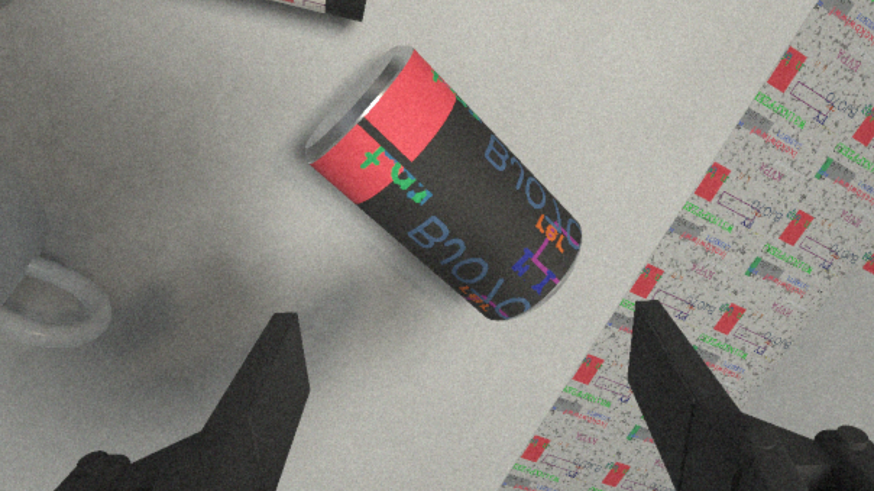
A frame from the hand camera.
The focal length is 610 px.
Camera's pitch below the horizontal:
67°
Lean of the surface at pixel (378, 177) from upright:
69°
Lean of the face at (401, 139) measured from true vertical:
80°
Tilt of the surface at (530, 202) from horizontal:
48°
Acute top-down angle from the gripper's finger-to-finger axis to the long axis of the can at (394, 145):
48°
